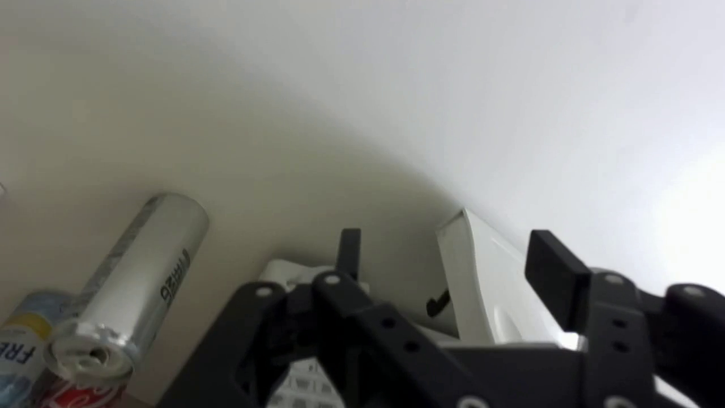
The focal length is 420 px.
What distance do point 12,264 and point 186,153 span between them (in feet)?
0.776

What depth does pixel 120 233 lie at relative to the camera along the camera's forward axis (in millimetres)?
388

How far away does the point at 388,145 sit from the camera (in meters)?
0.335

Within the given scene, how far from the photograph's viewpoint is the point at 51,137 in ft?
1.092

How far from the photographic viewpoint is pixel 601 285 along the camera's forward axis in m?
0.115

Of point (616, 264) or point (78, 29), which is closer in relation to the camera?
point (78, 29)

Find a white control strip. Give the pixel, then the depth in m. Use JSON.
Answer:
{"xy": [306, 383], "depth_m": 0.305}

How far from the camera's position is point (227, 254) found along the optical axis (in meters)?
0.404

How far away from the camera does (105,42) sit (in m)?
0.290

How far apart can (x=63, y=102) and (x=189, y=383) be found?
1.066 feet

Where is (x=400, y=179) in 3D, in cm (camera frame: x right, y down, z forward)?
(2.9, -2.2, 35.3)

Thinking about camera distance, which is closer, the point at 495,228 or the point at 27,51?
the point at 27,51

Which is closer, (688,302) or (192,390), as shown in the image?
(192,390)

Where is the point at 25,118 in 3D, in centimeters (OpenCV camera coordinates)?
(-26.4, -6.8, 32.3)

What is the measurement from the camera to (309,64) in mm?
297

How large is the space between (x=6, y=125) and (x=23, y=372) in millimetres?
215

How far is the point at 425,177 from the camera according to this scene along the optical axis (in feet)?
1.154

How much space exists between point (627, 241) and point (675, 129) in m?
0.111
